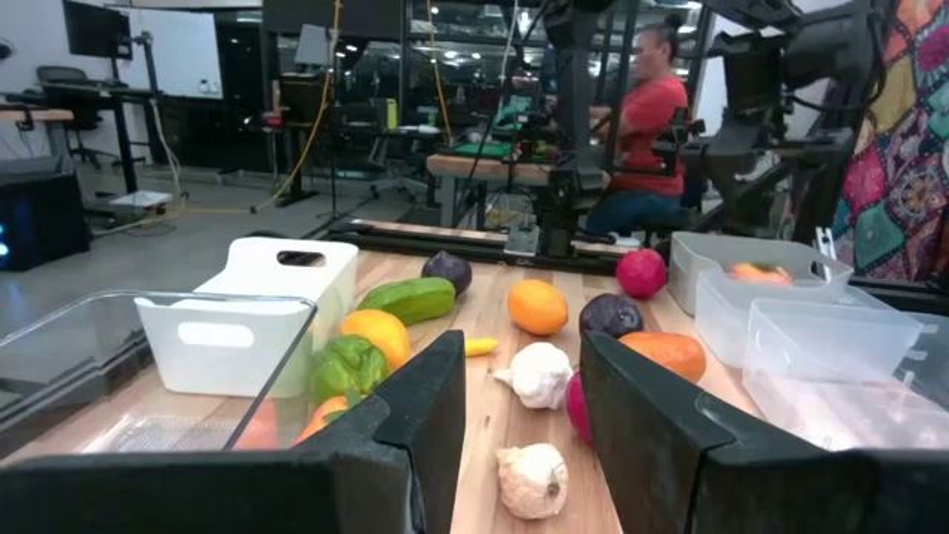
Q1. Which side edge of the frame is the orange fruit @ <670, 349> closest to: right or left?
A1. Right

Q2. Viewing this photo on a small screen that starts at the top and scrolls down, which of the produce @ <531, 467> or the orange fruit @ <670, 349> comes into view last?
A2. The produce

